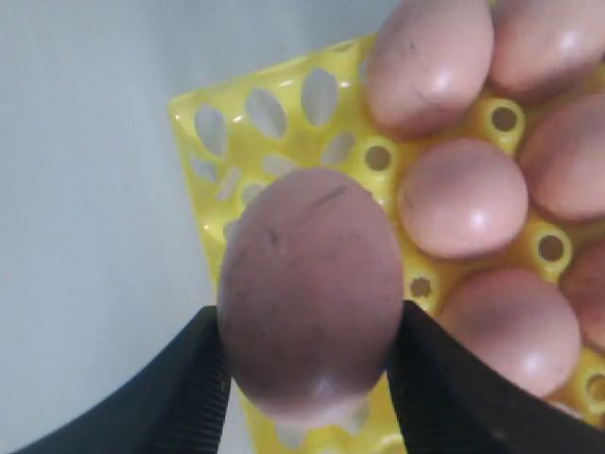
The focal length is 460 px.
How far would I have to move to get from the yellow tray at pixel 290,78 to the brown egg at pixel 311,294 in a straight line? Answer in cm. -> About 12.1cm.
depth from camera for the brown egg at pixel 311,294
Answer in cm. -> About 9.5cm.
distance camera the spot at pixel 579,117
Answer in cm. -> About 15.4cm.
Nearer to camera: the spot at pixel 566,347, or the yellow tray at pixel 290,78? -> The spot at pixel 566,347.
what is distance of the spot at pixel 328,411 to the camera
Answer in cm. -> About 10.1cm.
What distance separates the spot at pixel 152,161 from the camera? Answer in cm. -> About 22.7cm.
